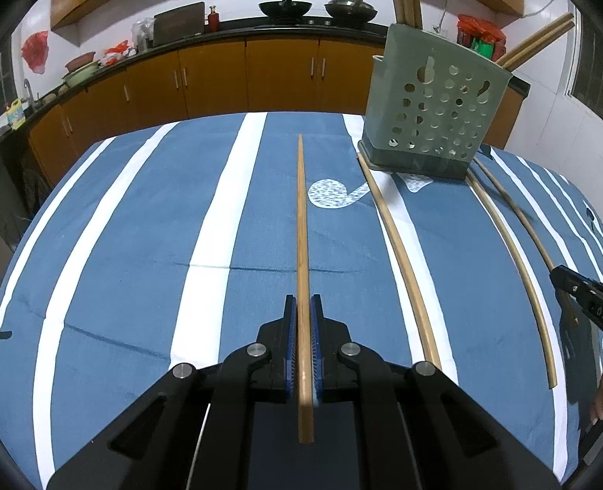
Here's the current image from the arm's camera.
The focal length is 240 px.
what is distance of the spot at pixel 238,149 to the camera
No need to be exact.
About 24 cm
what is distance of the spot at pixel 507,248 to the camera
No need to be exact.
About 17 cm
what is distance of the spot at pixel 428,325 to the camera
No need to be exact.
About 12 cm
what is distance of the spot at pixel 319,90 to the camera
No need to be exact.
About 114 cm
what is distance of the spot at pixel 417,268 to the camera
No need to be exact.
About 15 cm
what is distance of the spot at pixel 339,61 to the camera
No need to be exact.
About 100 cm
